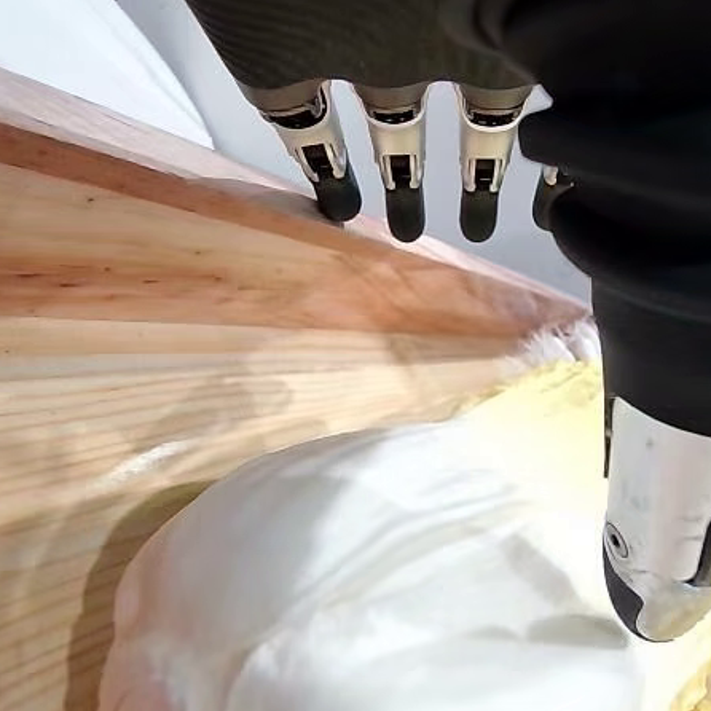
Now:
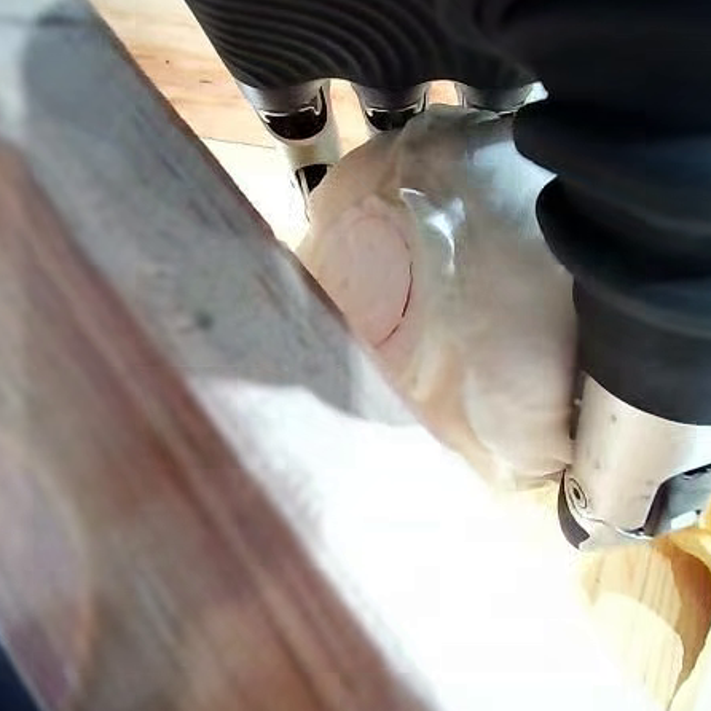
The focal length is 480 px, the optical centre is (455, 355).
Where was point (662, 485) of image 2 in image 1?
on the gripper
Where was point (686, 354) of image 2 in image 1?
on the gripper
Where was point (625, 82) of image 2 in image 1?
on the gripper
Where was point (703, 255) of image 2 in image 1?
on the gripper
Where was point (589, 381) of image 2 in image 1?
on the gripper
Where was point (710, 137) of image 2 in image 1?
on the gripper
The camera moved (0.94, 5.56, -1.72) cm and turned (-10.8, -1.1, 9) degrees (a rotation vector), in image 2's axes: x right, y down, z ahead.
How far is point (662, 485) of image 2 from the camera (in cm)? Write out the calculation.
Match in image 1: it moves with the camera, so can't triangulate
Depth ≈ 7.3 cm
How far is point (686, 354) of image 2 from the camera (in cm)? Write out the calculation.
Match in image 1: it moves with the camera, so can't triangulate
Depth ≈ 6.4 cm
